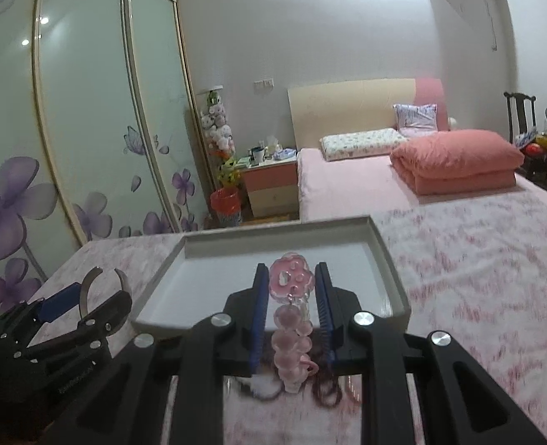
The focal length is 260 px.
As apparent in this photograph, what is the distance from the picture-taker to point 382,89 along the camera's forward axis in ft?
6.117

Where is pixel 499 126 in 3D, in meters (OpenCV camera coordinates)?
(2.438, -1.017, 1.816)

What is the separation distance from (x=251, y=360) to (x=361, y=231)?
35.1 cm

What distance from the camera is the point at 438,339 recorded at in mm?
62

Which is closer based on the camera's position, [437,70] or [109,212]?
[109,212]

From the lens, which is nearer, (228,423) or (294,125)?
(228,423)

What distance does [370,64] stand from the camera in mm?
1829

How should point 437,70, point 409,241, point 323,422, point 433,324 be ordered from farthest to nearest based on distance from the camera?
point 437,70
point 409,241
point 433,324
point 323,422

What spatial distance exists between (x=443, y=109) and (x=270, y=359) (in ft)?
8.237

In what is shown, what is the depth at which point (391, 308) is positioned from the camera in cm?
24.9

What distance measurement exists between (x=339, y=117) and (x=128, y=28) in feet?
5.991

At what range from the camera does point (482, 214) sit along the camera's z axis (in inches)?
14.17

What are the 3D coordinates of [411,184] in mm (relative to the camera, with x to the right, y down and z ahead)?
(716, -191, 1188)

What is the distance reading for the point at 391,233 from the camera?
0.386 meters

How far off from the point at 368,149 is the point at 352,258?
158.8cm

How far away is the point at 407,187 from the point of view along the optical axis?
1.212 m

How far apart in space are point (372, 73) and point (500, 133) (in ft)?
5.449

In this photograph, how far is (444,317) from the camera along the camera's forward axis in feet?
0.719

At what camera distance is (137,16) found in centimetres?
117.6

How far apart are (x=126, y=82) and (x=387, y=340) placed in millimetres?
1764

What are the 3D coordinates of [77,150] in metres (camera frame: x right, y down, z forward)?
(-0.935, -0.318, 0.913)

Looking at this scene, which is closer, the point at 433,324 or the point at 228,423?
the point at 228,423

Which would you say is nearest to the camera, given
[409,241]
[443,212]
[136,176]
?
[409,241]
